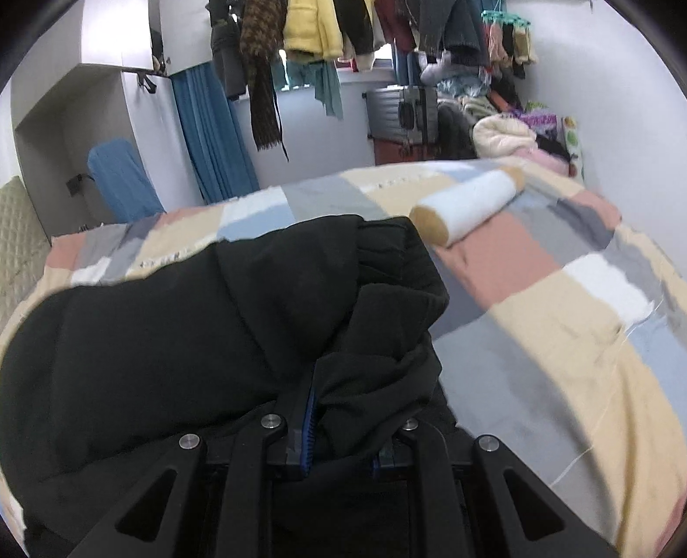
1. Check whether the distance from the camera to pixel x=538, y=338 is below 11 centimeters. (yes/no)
No
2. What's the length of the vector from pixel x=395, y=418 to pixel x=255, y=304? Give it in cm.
7.1 centimeters
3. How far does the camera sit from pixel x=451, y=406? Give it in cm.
20.1 centimeters
